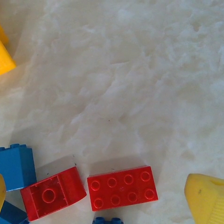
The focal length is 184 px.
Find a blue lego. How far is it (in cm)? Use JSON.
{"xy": [12, 165], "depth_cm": 17.5}
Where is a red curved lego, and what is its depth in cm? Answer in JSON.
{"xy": [53, 193], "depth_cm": 17.9}
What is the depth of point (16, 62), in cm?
23.5
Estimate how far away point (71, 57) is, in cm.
23.1
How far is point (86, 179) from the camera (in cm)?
19.8
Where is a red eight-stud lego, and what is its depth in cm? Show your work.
Position in the image: (122, 188)
Edge pixels: (89, 194), (154, 182)
Size in pixels = √((154 - 89)² + (194 - 182)²) = 66 px
Physical size ≈ 6.2 cm
Distance from the camera = focal length · physical size / size in pixels = 184 · 6.2 / 66 = 17.3 cm
